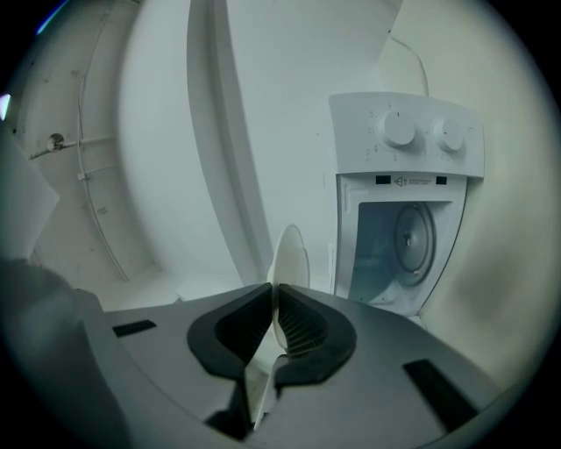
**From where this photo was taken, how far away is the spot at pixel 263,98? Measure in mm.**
427 mm

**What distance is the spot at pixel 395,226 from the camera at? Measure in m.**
0.365 m

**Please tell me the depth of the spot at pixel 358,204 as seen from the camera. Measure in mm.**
178 mm

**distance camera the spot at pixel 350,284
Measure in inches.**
9.3 in

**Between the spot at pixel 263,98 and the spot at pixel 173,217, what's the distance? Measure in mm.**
794 mm

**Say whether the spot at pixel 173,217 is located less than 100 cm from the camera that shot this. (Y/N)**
Y

